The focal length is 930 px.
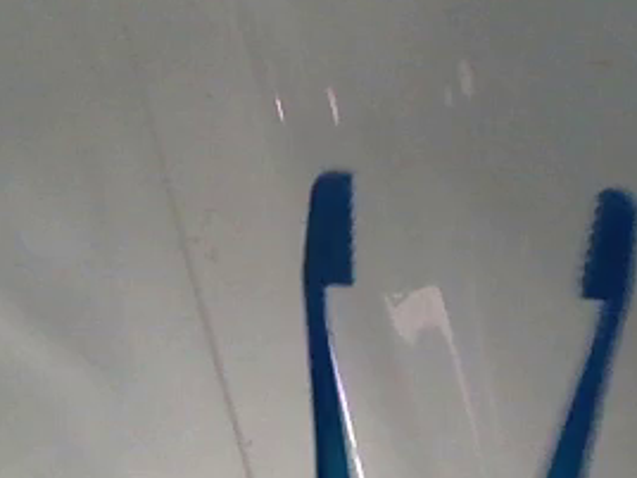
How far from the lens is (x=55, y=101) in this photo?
147mm

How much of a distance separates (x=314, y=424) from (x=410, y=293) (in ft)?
0.12

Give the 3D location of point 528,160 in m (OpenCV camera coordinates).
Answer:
(0.045, -0.017, 0.196)

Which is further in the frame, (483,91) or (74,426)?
(483,91)

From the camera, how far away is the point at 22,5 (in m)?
0.14

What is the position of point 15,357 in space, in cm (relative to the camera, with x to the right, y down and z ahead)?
(-4.6, 1.8, 14.7)

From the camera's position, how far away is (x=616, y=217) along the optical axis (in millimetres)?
209

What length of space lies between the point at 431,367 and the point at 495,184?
0.133 ft

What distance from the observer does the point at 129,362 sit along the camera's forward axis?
15.5 cm

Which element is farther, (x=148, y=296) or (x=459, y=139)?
(x=459, y=139)

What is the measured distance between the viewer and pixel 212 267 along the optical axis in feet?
0.53

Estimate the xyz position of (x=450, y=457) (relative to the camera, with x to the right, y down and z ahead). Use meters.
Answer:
(0.028, 0.046, 0.192)

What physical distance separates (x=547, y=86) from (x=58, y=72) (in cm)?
10.2

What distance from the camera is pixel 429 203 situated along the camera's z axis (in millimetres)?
184

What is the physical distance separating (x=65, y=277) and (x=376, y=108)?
2.55 inches

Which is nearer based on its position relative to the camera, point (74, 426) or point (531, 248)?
point (74, 426)

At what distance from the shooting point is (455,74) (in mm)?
185

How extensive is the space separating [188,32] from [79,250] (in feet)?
0.13

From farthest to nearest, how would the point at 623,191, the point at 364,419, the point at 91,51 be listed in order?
the point at 623,191, the point at 364,419, the point at 91,51

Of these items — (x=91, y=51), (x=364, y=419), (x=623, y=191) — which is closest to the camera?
(x=91, y=51)

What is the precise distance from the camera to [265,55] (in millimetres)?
162

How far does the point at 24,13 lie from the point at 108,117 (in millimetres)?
19

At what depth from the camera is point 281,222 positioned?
0.17 meters
